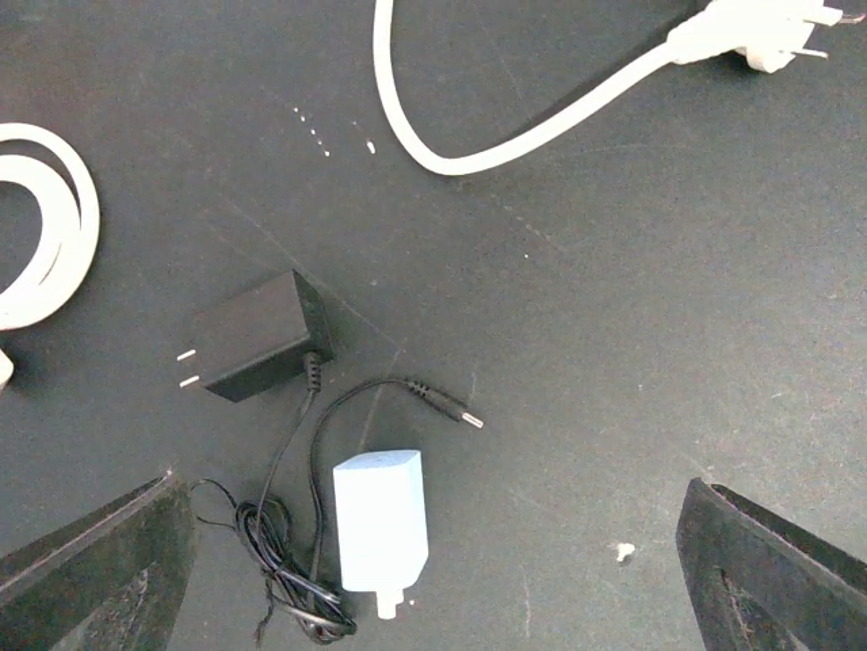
> From the camera's view, if a tape measure were pulled out from the black adapter near (254, 338) to reach the gripper, which way would it extend, left or right?
right
> Compared with the white adapter near (377, 484), does the black adapter near (254, 338) have more room between it and the photo's top edge?
no
